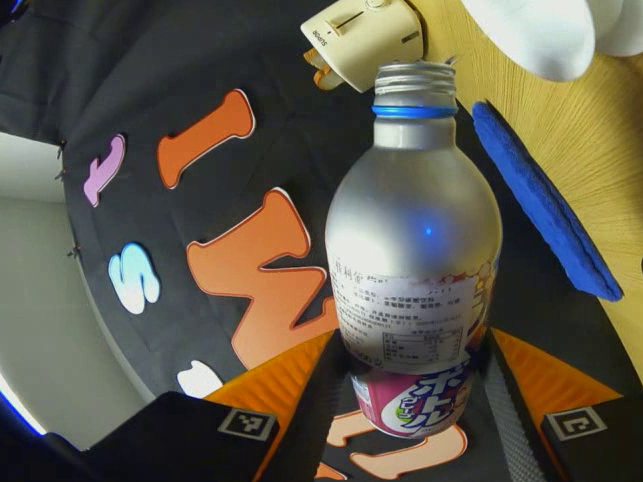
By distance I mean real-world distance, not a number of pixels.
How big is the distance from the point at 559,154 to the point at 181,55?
742 millimetres

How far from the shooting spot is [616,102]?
93 mm

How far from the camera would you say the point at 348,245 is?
0.091 metres

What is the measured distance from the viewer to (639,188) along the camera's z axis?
0.116m

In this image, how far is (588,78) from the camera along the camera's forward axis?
104mm

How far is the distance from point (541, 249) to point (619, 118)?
34.9 centimetres

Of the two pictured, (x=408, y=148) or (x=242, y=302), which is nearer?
(x=408, y=148)

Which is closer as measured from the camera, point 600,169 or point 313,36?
point 600,169

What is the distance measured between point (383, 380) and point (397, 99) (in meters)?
0.109

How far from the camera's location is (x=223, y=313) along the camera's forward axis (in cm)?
58.5

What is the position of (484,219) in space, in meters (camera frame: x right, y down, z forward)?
(0.046, -0.006, 0.081)

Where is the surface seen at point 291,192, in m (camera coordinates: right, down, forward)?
(-0.053, -0.092, 0.541)

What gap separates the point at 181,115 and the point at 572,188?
2.429ft

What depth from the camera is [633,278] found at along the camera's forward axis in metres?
0.182

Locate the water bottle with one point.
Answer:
(413,241)

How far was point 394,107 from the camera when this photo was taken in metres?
0.077

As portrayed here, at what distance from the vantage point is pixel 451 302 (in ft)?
0.283

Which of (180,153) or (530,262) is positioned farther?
(180,153)
